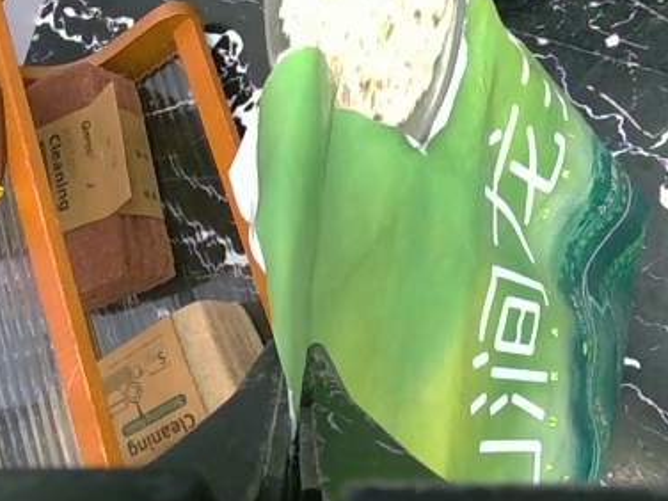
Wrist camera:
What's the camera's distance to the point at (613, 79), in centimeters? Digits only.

37.4

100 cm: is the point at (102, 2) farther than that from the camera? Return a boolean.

False

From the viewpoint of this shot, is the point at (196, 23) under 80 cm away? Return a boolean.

True

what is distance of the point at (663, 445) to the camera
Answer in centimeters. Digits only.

35.1

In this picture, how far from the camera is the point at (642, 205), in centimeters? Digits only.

36.2

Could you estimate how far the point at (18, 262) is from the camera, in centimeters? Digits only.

35.3

